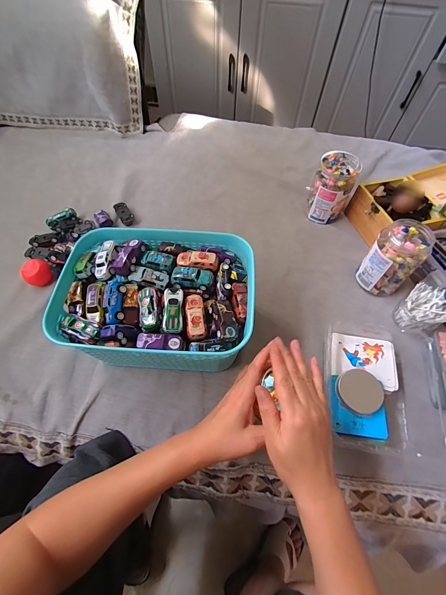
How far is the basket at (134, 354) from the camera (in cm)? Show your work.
Endpoints: (45, 308), (254, 321)
True span ≈ 34.5 cm
Apparent span = √((254 - 45)² + (321 - 308)²) = 209 px
Focal length ≈ 280 px
Depth = focal length · true span / apparent span = 280 · 34.5 / 209 = 46.2 cm
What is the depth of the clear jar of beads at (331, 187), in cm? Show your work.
Endpoints: (346, 152), (315, 223)
True span ≈ 17.2 cm
Apparent span = √((346 - 315)² + (223 - 152)²) = 77 px
Depth = focal length · true span / apparent span = 280 · 17.2 / 77 = 62.5 cm
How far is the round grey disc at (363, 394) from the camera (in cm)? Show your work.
Endpoints: (336, 391), (384, 391)
True span ≈ 7.0 cm
Apparent span = 384 - 336 = 48 px
Depth = focal length · true span / apparent span = 280 · 7.0 / 48 = 40.8 cm
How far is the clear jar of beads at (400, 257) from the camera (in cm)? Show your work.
Endpoints: (424, 225), (362, 289)
True span ≈ 16.3 cm
Apparent span = √((424 - 362)² + (289 - 225)²) = 89 px
Depth = focal length · true span / apparent span = 280 · 16.3 / 89 = 51.3 cm
